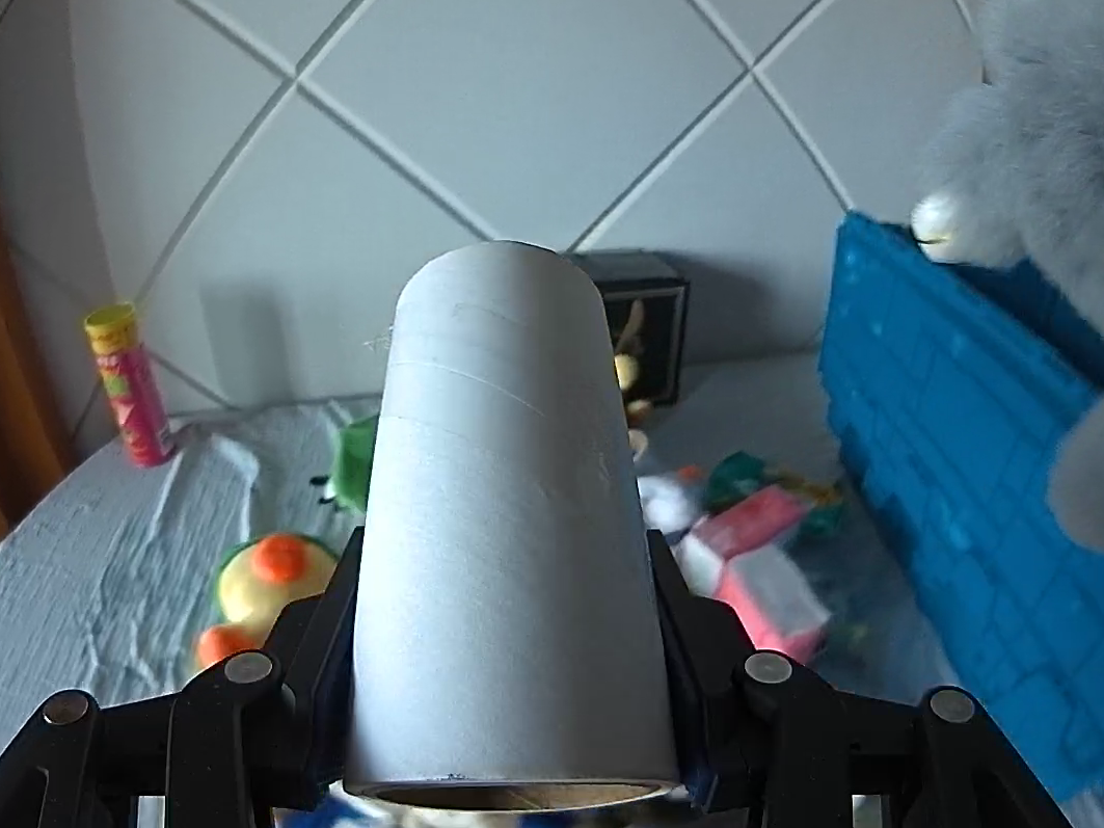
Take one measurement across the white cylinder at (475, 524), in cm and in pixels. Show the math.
Actual size ≈ 4.3 cm
Opposite edges: (366, 518), (643, 535)
Size in the image = sqrt((643 - 366)^2 + (535 - 518)^2) = 278 px
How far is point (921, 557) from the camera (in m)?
0.446
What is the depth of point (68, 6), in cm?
55.3
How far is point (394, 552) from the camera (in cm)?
9.1
